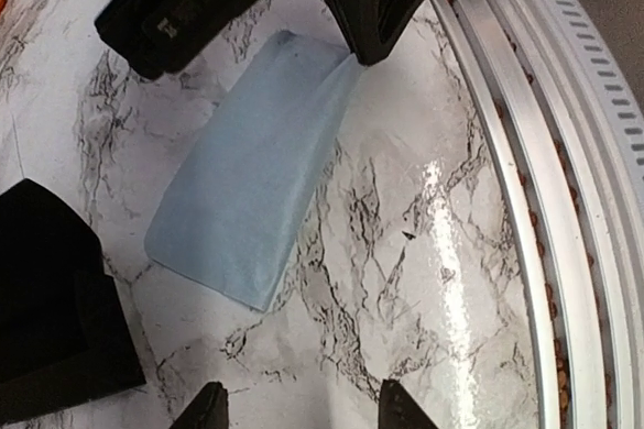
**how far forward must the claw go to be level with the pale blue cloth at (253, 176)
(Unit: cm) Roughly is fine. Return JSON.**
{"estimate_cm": 10}

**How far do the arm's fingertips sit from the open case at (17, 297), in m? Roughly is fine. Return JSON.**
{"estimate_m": 0.15}

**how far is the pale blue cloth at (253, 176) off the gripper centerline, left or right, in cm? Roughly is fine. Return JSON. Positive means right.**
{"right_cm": -2}

